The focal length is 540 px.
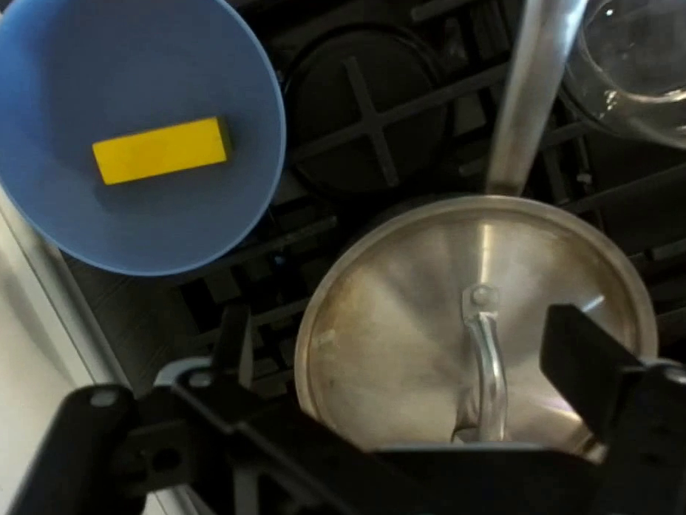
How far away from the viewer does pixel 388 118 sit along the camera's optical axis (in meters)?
0.358

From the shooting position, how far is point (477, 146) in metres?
0.371

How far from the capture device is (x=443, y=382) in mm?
322

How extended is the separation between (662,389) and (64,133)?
337 mm

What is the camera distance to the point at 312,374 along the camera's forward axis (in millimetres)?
311

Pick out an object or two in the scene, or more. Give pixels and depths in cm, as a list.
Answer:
- yellow oblong block [161,150]: 33.0 cm
- round metal lid [426,320]: 30.9 cm

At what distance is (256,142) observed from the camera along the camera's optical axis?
326 millimetres

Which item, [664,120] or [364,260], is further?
[664,120]

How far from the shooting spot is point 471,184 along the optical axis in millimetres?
378

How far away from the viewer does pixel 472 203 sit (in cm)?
27.8

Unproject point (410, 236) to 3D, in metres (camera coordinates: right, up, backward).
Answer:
(0.035, 0.011, -0.292)

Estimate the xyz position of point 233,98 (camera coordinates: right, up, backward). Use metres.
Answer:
(-0.068, 0.099, -0.334)

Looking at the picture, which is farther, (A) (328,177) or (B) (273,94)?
(A) (328,177)

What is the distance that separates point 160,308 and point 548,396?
271mm

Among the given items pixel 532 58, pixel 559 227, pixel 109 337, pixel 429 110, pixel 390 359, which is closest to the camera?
pixel 532 58

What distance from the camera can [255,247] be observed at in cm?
38.1

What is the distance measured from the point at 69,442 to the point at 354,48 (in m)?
0.315

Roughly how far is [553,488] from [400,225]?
0.649ft
